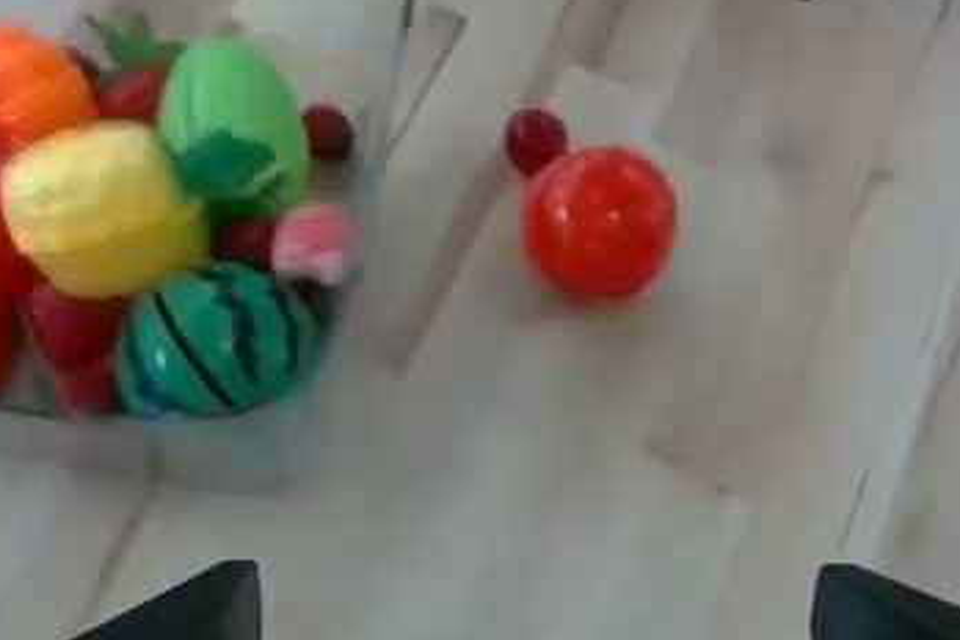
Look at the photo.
Sorting the striped green melon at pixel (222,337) and the red ball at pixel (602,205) by pixel x in ascending order, which comes first, the striped green melon or the red ball? the striped green melon
Using pixel coordinates with the origin at the top-left corner, does the striped green melon have a larger x value than the red ball? no
